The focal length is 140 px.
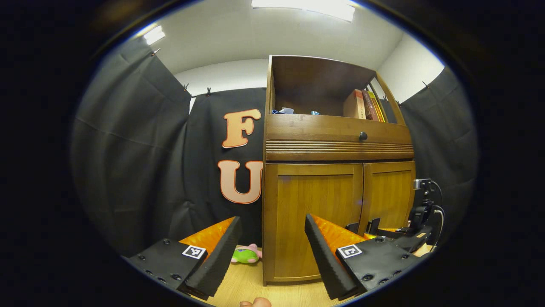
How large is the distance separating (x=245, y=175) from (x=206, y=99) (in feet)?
2.80

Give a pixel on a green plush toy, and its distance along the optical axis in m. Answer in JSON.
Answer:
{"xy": [245, 256], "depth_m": 0.507}

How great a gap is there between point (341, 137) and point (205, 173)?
0.88 metres

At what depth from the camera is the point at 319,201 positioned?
0.33m

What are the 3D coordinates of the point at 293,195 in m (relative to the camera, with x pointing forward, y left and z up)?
(0.339, -0.056, -0.118)

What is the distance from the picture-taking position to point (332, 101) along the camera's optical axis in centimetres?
78.2

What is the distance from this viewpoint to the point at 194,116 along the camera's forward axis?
0.94m

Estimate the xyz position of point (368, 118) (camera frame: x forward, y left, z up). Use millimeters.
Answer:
(517, -465, 203)

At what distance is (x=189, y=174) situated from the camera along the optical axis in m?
0.82

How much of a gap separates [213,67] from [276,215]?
2.48m

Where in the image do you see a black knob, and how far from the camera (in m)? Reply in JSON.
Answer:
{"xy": [362, 136], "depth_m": 0.332}

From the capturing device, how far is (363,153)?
0.34 meters

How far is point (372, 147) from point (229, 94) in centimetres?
113.6

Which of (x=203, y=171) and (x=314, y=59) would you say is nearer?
(x=314, y=59)

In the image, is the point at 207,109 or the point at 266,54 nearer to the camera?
the point at 207,109

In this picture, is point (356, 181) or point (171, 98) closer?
point (356, 181)

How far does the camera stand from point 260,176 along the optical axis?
802 mm

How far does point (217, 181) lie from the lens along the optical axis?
85.0cm

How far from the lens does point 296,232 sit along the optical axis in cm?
31.9
